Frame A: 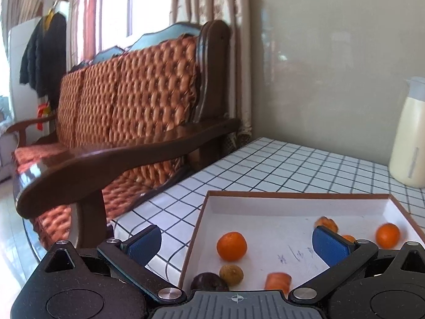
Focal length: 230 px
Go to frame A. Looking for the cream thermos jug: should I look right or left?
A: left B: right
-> B
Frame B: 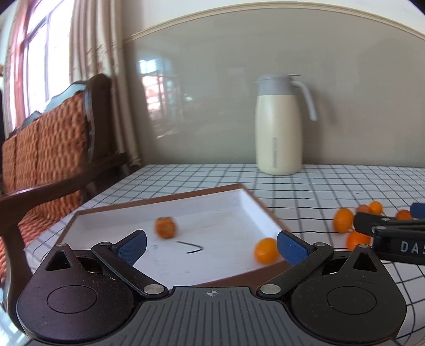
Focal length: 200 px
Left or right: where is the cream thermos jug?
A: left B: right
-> B
